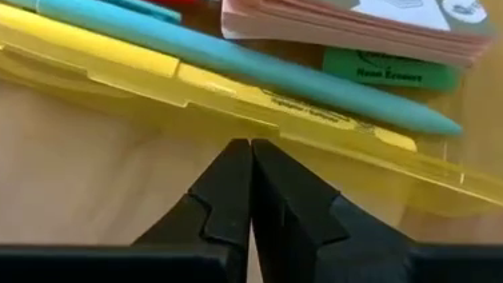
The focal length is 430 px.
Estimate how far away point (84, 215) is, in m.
0.121
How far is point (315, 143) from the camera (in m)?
0.126
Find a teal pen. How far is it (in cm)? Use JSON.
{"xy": [79, 3], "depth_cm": 12.7}
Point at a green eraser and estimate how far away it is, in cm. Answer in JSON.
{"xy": [372, 68], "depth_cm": 14.3}
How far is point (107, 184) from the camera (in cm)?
12.6
